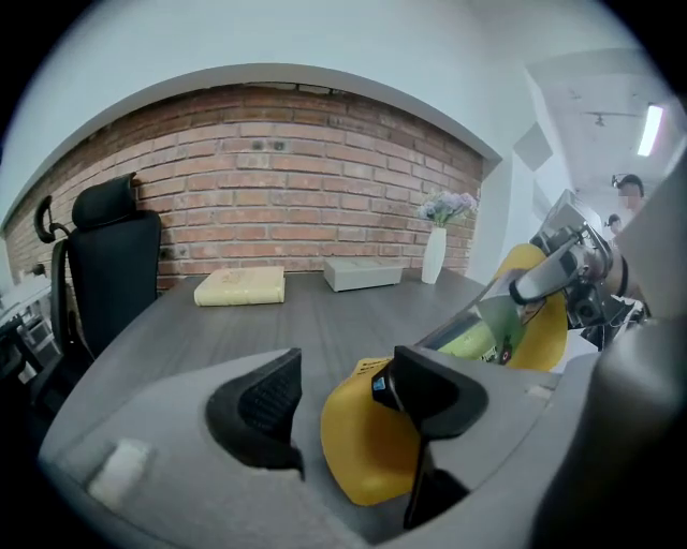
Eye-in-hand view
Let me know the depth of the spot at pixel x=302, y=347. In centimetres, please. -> 26.2 cm
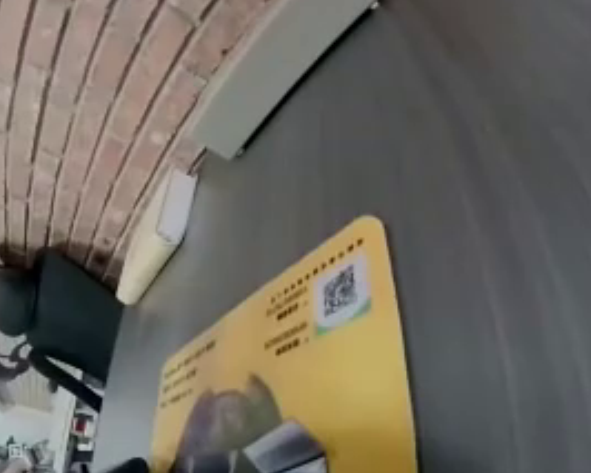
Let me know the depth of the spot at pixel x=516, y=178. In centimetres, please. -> 11.7 cm
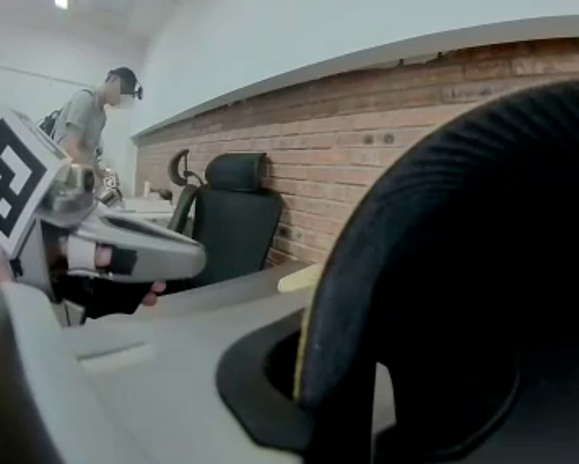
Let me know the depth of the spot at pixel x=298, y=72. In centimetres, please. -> 72.6 cm
